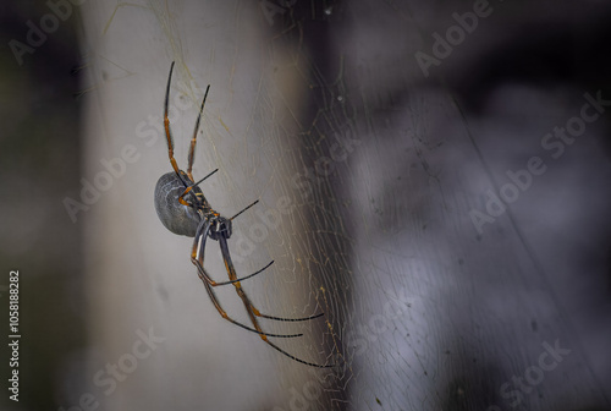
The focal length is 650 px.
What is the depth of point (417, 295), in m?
0.213
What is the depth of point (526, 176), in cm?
23.3
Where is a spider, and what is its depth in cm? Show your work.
Position in the image: (204, 225)
Endpoints: (170, 66), (307, 365)
Size in the image = √((307 - 170)² + (365 - 66)²) = 329 px
Real size ≈ 9.8 cm
Distance = focal length × real size / size in the image = 650 × 9.8 / 329 = 19.4 cm
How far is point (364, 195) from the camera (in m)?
0.208
